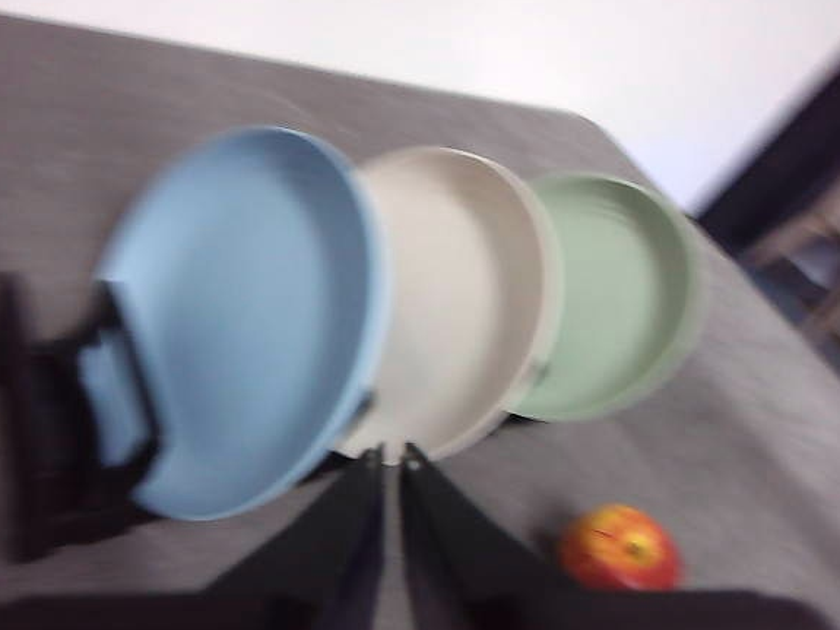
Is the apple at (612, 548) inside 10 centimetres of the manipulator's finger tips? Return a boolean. false
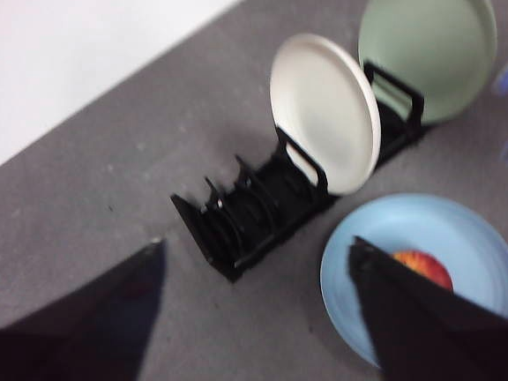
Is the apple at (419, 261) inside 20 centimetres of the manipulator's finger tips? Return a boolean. false
